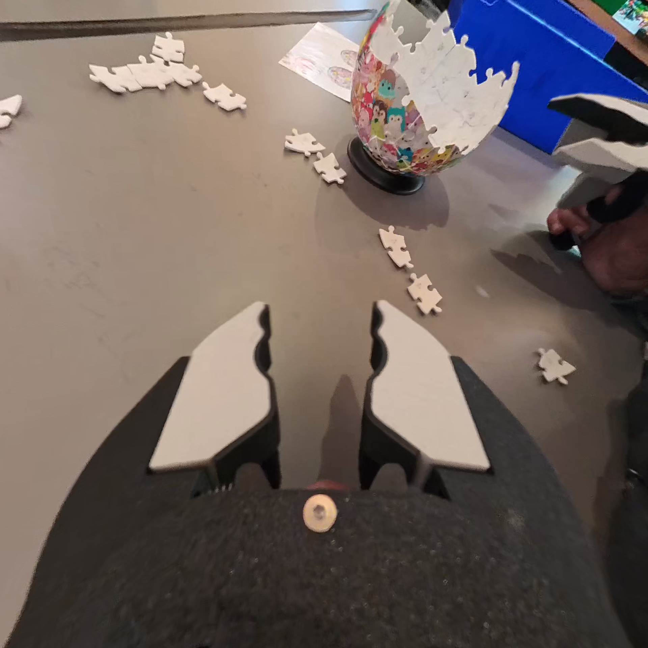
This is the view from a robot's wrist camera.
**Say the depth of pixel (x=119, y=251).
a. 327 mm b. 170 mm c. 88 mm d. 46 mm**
b.

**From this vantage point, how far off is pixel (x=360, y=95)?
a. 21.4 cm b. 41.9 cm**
a.

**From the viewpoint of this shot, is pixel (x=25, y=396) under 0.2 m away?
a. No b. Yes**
b.

